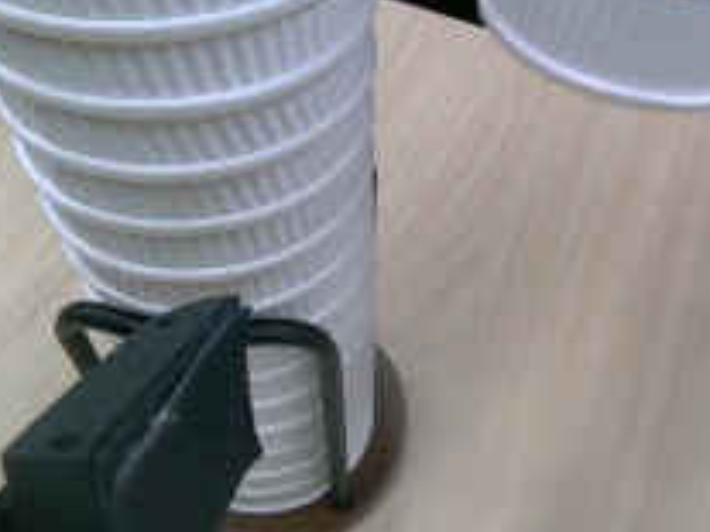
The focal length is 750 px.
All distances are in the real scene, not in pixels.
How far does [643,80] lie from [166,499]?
113 mm

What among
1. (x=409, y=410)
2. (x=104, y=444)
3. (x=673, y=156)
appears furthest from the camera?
(x=673, y=156)

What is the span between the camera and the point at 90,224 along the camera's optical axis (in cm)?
16.5

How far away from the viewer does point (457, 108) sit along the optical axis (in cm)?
44.1

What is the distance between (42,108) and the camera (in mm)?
141

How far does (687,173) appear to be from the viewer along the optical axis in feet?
1.345

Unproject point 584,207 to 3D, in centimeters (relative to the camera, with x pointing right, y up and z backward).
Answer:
(12.5, 3.2, -39.0)

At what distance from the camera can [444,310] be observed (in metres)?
0.344

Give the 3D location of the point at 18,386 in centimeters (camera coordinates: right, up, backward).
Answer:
(-13.3, -4.9, -31.9)

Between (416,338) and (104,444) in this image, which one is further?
(416,338)

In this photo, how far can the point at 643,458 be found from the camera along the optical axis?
29.4 centimetres

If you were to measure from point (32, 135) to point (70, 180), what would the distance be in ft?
0.035

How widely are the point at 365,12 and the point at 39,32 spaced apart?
58mm

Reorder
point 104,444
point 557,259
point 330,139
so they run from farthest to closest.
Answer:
point 557,259 → point 330,139 → point 104,444

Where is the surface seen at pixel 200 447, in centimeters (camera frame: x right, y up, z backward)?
(-1.7, -2.1, -8.7)

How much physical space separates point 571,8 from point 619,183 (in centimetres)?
28.8

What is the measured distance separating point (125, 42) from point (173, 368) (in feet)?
0.200

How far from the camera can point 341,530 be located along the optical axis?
273 mm

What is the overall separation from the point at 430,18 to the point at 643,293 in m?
0.248

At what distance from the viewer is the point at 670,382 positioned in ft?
1.044

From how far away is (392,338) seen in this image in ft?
1.097

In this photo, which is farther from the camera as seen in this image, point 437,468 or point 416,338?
point 416,338
